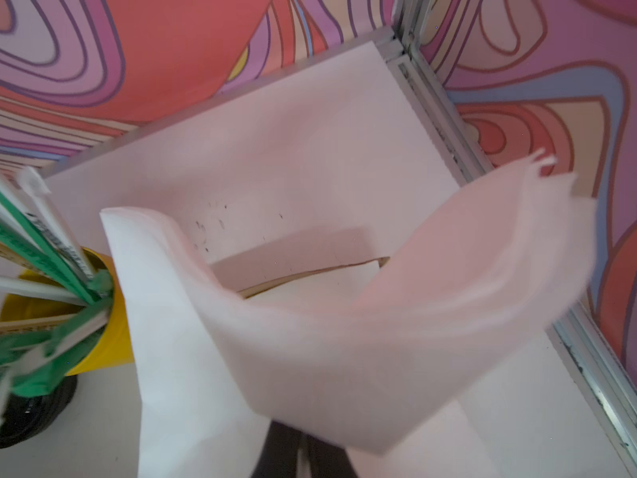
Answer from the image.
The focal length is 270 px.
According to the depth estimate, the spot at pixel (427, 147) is 34.6 centimeters from the camera.
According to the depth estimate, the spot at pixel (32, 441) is 26.9 centimeters from the camera.
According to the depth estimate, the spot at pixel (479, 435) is 26.0 centimeters from the camera.
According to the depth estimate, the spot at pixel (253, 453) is 12.5 centimeters from the camera.
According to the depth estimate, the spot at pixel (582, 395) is 26.9 centimeters from the camera.
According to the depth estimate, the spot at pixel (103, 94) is 33.7 centimeters from the camera.
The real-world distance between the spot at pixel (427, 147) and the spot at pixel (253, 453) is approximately 34.3 centimeters.
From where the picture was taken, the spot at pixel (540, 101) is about 28.0 centimeters away.
